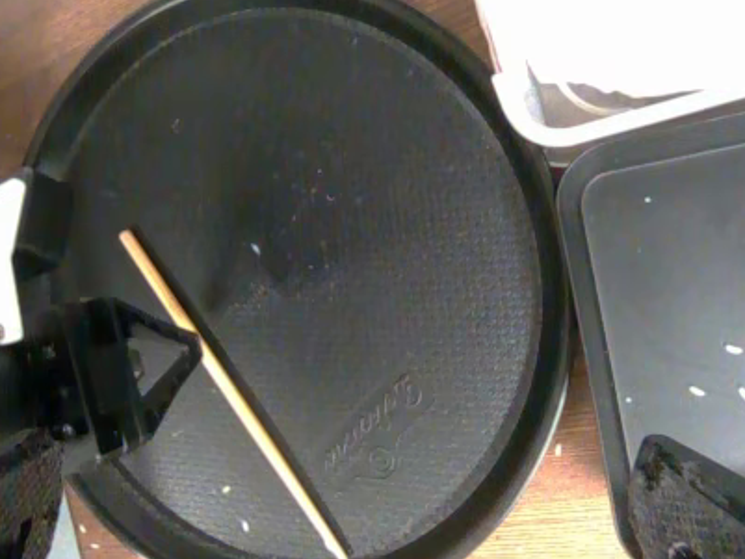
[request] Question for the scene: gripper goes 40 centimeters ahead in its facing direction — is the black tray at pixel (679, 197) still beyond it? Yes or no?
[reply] no
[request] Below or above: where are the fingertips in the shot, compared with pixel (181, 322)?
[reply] The fingertips appear below pixel (181, 322) in the shot.
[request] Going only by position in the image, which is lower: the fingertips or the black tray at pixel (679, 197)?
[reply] The fingertips are lower in the image.
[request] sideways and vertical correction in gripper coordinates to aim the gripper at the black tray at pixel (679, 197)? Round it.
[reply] The gripper should go 15 centimeters to the right and 2 centimeters down.
